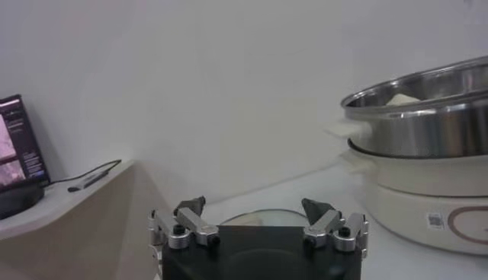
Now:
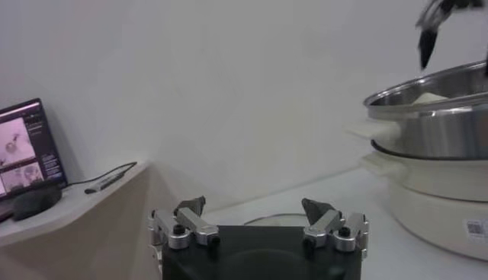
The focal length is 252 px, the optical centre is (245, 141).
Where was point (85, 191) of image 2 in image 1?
[68, 189]
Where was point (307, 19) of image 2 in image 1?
[290, 20]
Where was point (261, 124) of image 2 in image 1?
[245, 122]
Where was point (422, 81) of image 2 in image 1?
[394, 83]
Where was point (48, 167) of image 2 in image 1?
[29, 165]
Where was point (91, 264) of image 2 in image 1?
[76, 262]
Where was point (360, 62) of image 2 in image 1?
[341, 63]
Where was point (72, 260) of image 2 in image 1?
[55, 259]
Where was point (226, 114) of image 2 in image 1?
[210, 112]
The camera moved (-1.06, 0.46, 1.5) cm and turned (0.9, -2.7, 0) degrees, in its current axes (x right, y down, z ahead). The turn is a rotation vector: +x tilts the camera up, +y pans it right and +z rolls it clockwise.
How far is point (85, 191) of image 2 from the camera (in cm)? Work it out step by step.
Match in image 1: (68, 189)
Lens distortion: small
Corrected for the turn = (68, 189) rotated by (-0.9, 2.7, 0) degrees = (85, 192)
Shift in y = 192 - 191 = 1 px, too small to triangulate
Depth by eye ≈ 51.5 cm
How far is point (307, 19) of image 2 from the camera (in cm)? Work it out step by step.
Match in image 1: (290, 20)
Lens distortion: small
Corrected for the turn = (290, 20) rotated by (-0.9, 2.7, 0) degrees = (302, 24)
Shift in x = 302 - 307 = -5 px, too small to triangulate
Depth by eye ≈ 65.3 cm
